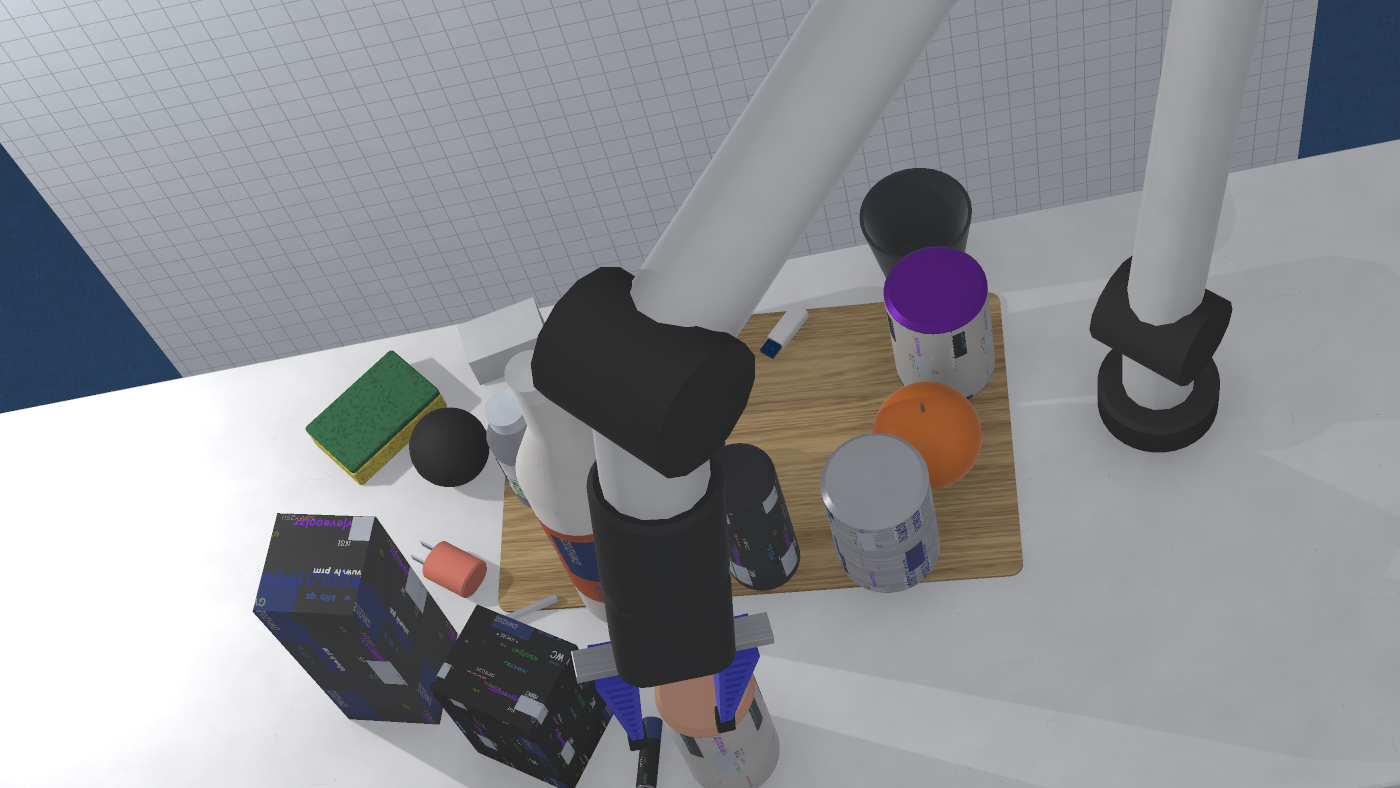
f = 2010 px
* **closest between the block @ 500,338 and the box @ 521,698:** The box
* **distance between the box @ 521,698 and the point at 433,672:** 14 centimeters
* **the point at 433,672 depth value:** 144 centimeters
